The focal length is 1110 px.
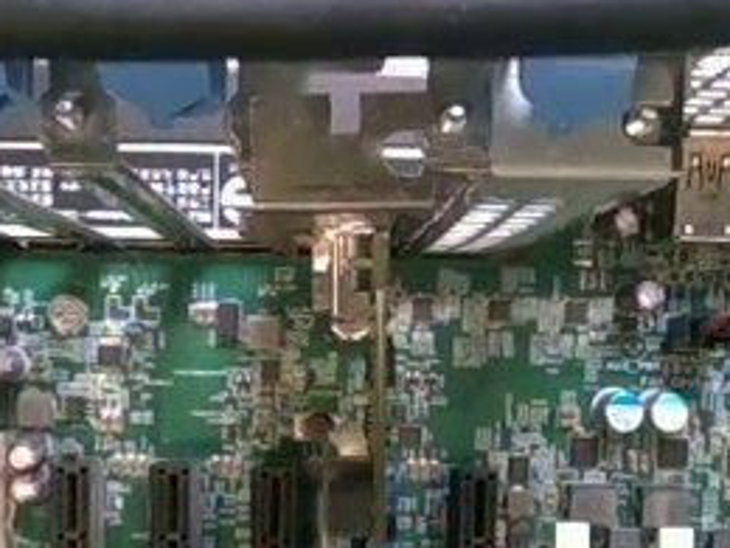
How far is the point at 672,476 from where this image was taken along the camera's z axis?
23.1 centimetres

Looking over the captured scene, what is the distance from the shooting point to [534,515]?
0.229 meters

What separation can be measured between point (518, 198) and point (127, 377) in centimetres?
11.7

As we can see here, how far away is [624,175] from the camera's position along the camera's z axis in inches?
4.85

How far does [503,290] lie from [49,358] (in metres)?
0.095

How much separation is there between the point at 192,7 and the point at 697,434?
18.1cm

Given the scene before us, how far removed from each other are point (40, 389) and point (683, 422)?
0.134 meters

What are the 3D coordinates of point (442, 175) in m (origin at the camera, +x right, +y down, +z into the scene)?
(0.009, -0.011, 0.128)

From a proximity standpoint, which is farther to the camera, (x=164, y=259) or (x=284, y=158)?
(x=164, y=259)

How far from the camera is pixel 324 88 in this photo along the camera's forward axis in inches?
4.68

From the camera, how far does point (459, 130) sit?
0.121m

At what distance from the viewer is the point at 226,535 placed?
0.227 meters

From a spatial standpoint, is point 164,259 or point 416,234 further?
point 164,259

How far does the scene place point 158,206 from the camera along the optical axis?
16.7cm

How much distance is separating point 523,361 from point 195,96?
5.31 inches

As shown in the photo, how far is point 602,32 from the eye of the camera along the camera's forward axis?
0.082 meters

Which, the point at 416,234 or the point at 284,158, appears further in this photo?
the point at 416,234

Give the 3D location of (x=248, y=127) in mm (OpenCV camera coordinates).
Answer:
(-13, -15, 121)

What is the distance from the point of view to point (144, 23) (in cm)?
8.0

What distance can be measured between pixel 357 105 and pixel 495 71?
1.5 centimetres

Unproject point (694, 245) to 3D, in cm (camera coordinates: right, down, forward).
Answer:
(6.8, -0.5, 23.3)

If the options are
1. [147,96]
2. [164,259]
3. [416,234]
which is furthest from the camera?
[164,259]

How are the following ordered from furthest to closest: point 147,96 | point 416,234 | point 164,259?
point 164,259
point 416,234
point 147,96
